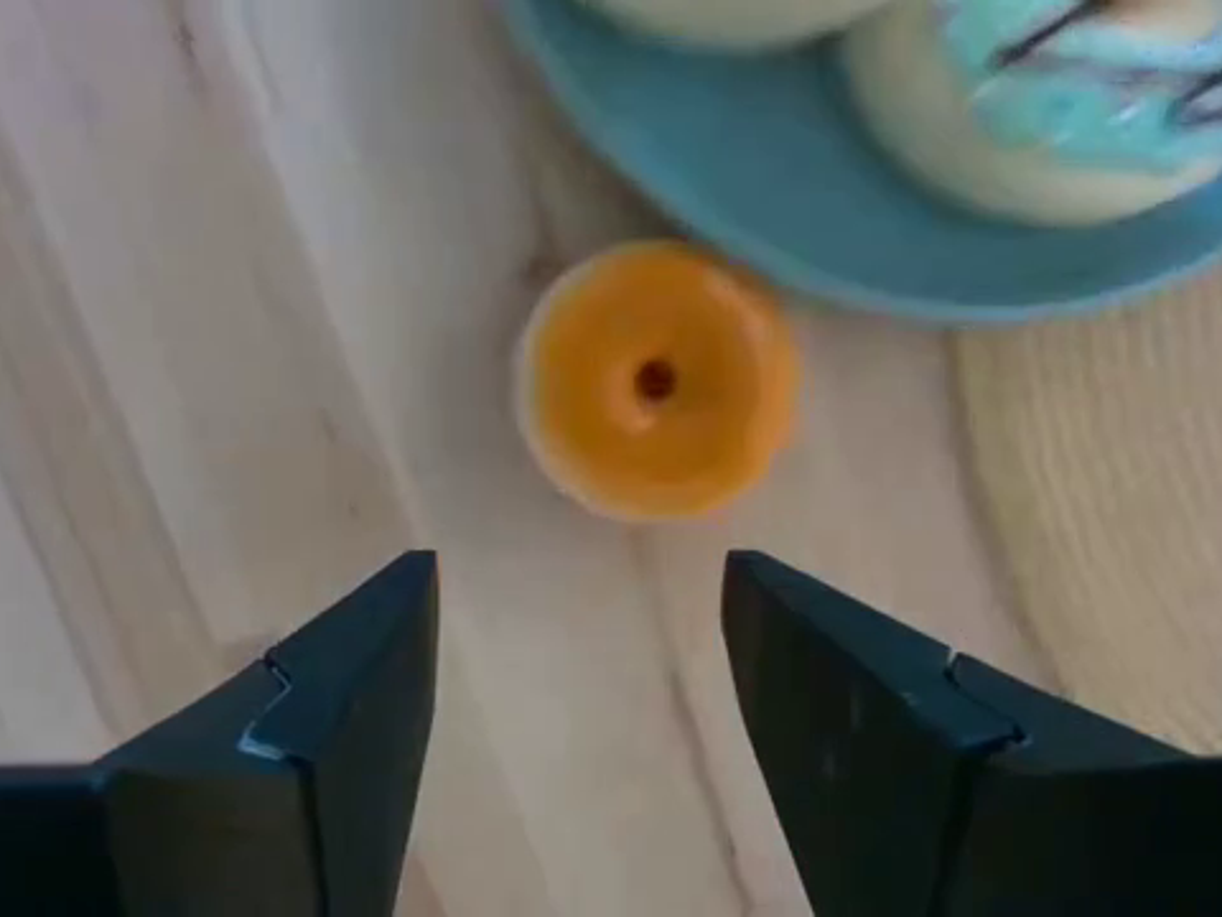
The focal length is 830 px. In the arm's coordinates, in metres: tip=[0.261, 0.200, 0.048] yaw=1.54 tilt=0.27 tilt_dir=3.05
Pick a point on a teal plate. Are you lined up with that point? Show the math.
Teal plate: at (828, 207)
Where the gripper would land: (570, 522)
Offset right in the image ~ 0.046 m
Offset up in the image ~ 0.059 m
Image right, in the arm's axes = (cos(yaw), sin(yaw)) = (cos(1.54), sin(1.54)) = (0.031, 1.000)
Image up, in the arm's axes = (-sin(yaw), cos(yaw)) = (-1.000, 0.031)
Move = offset right * image right + offset up * image up = 0.046 * (0.031, 1.000) + 0.059 * (-1.000, 0.031) = (-0.058, 0.048) m
New position = tip + move = (0.261, 0.200) + (-0.058, 0.048) = (0.203, 0.248) m
Length of the move = sqrt((-0.058)**2 + 0.048**2) = 0.075 m
Lined up (within 0.02 m)? 0.075 >= 0.02, so no
